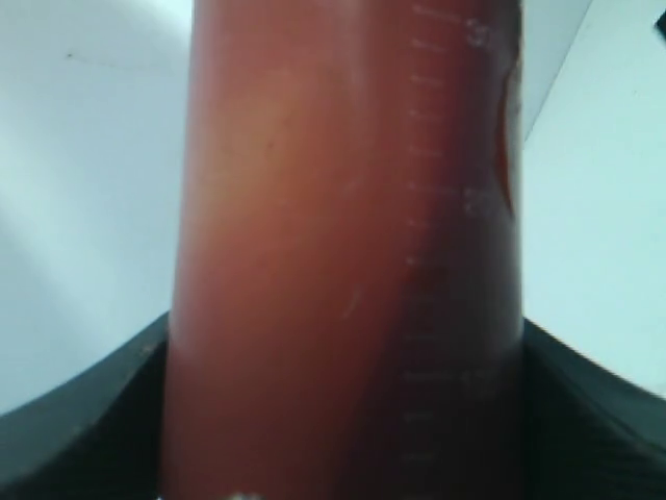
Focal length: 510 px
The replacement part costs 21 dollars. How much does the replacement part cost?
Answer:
The replacement part costs 21 dollars.
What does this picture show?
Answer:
It shows a blurry close-up of a reddish-brown, cylinder-like object with pale marks on it, in front of a pale background.
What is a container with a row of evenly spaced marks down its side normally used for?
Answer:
It is normally used for holding a liquid and measuring how much of it there is.
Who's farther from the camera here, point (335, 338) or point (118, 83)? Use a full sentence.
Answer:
Between point (335, 338) and point (118, 83), the one lying at greater depth is point (118, 83).
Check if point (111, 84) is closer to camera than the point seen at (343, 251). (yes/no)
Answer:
no
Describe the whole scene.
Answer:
A reddish-brown, cylinder-like object with a row of short pale marks down it fills the middle of the view. Behind it are plain, pale bluish-grey surfaces, and dark shapes show at the lower left and lower right. The picture is rather blurry.
